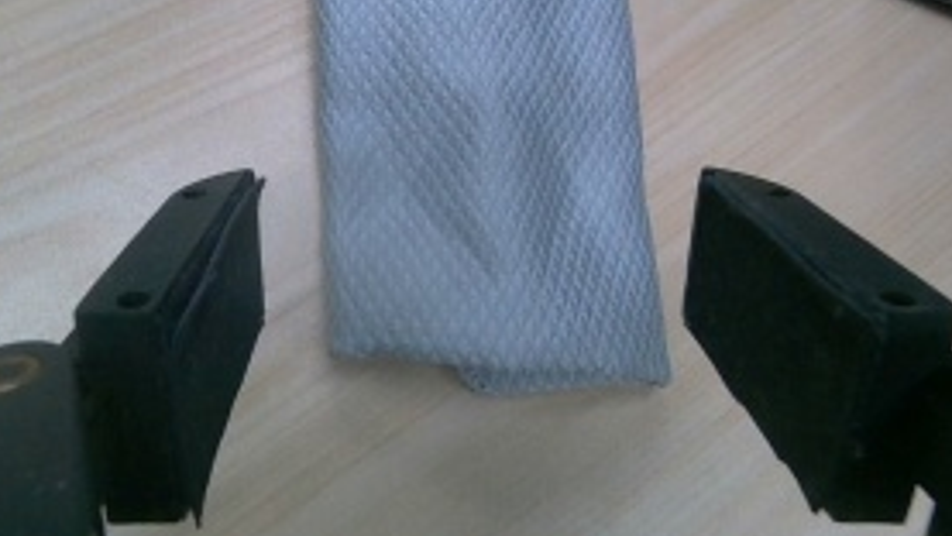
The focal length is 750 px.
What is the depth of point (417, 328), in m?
0.137
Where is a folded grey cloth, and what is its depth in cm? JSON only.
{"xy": [479, 108], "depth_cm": 15.0}
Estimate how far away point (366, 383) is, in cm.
14.9
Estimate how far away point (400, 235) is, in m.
0.147
